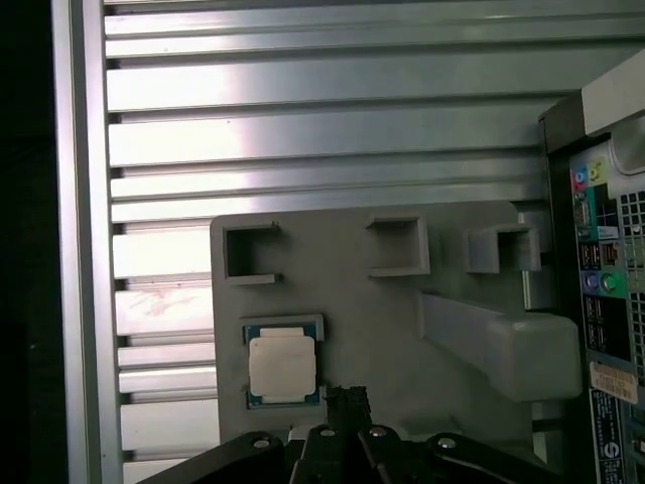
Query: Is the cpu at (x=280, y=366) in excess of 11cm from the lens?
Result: yes
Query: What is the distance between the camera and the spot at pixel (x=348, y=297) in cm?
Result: about 27.8cm
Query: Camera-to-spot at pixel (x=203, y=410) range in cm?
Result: about 27.8cm
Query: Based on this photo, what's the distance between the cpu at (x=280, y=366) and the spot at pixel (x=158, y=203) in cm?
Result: about 14.3cm
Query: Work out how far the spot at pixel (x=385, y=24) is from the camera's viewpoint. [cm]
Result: about 29.3cm
